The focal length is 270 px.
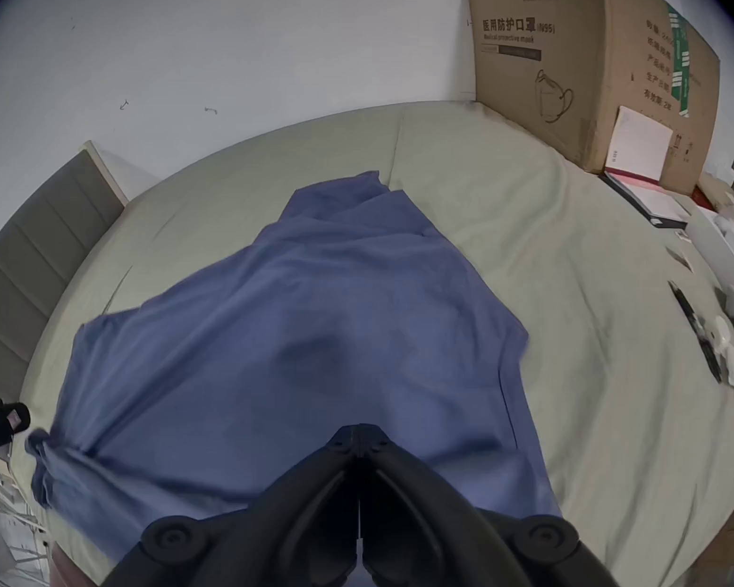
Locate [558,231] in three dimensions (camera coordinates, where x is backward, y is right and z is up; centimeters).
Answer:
(-26.9, 23.1, 7.9)

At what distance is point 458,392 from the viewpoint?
0.17m

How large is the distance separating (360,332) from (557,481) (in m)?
0.19

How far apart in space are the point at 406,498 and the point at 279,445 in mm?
140

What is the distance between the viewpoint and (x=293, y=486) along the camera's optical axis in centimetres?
5.9

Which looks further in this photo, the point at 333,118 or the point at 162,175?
the point at 162,175

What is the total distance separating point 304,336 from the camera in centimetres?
22.0

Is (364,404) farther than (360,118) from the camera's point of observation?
No

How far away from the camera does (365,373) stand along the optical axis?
0.625 feet

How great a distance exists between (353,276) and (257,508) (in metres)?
0.21

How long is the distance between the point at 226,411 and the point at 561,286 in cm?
32.9

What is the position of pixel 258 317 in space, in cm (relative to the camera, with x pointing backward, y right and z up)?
(-24.1, -10.4, -2.2)

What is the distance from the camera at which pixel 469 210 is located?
31.1 cm

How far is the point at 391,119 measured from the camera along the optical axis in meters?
0.62

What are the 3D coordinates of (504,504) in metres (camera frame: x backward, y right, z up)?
(-0.117, 0.088, -0.128)

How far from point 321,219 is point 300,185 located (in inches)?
6.19

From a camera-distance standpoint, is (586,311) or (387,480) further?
(586,311)

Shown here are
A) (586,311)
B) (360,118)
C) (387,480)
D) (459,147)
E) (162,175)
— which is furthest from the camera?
(162,175)

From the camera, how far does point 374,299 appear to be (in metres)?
0.23

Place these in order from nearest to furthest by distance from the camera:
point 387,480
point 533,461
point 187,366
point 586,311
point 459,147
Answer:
point 387,480
point 533,461
point 586,311
point 187,366
point 459,147

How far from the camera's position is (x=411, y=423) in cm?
16.4

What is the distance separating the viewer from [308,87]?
2.366 ft

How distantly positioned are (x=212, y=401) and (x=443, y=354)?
0.657 feet
